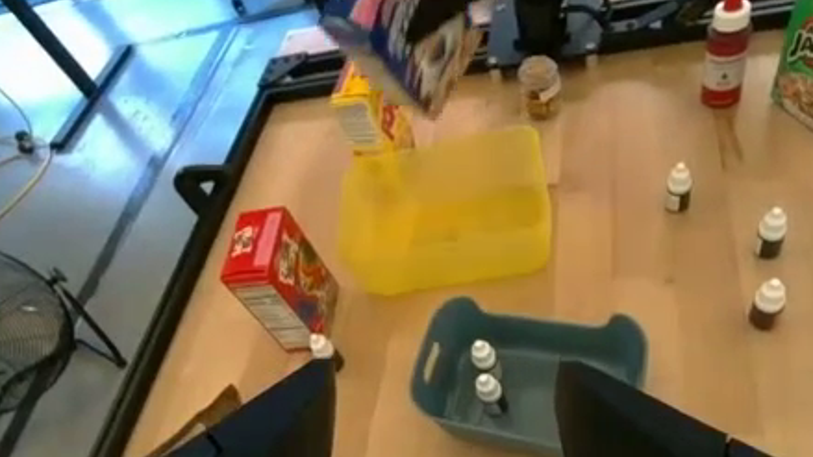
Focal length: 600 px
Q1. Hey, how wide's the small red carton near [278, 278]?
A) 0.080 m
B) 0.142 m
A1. A)

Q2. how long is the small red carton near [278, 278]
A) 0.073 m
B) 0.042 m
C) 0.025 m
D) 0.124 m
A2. D)

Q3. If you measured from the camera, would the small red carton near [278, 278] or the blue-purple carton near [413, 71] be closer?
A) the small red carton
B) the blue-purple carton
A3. B)

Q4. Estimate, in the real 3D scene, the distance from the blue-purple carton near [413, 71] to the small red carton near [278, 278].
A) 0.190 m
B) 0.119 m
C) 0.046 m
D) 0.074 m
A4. A)

